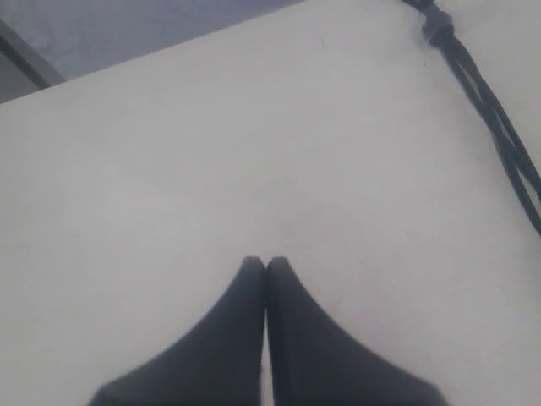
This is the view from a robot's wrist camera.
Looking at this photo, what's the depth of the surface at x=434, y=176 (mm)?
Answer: about 376 millimetres
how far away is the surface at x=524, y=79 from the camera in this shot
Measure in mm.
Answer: about 407 millimetres
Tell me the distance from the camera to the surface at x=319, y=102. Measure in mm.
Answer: about 442 millimetres
